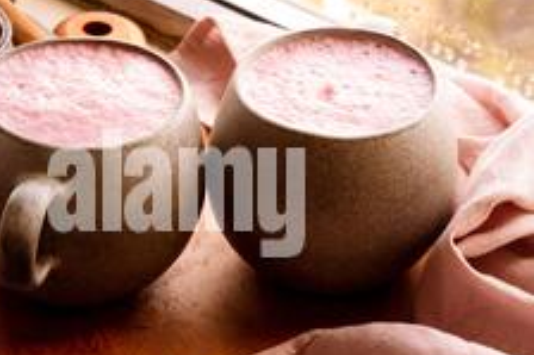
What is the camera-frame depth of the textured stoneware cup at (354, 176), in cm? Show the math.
Edges: (334, 28), (334, 292)
Physical size across the view ≈ 12.4 cm
Size in the image = 292 - 28 = 264 px
Focal length ≈ 1670 px
Depth = focal length * physical size / size in the image = 1670 * 12.4 / 264 = 78.4 cm
